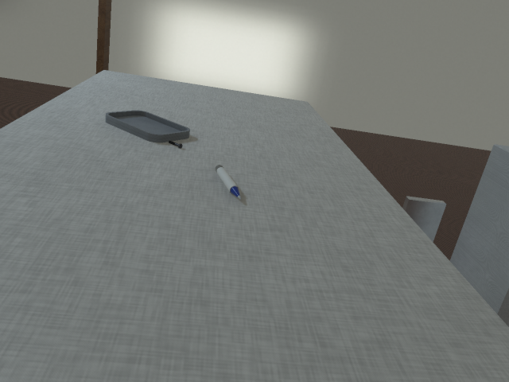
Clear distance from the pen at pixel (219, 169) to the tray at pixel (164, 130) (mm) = 119 mm
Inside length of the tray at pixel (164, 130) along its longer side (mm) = 115 mm
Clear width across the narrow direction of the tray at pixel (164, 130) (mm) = 70 mm
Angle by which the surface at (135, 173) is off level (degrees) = 0°
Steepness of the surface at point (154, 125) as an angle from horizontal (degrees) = 1°
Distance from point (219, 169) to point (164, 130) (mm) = 177 mm
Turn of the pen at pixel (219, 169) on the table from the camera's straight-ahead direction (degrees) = 23°
